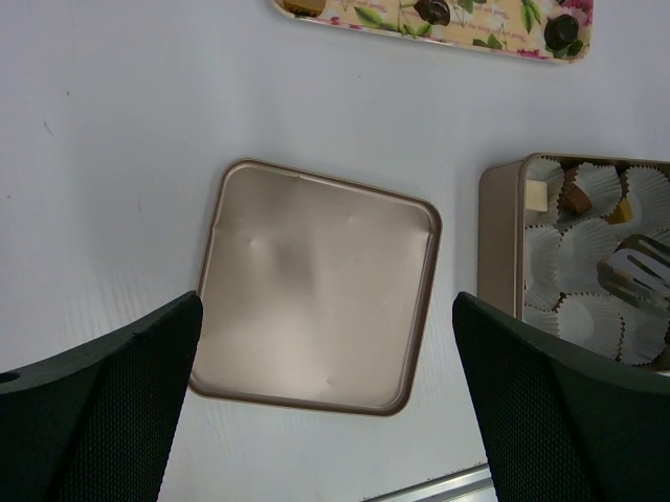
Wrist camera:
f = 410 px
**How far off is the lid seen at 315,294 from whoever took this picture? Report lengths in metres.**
The distance from the camera to the lid seen at 315,294 is 0.337 m.

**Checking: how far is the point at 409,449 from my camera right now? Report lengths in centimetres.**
The point at 409,449 has a depth from the camera of 36.1 cm.

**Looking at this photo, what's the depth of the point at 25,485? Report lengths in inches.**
The distance from the camera to the point at 25,485 is 2.6 in.

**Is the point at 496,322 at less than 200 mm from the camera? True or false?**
true

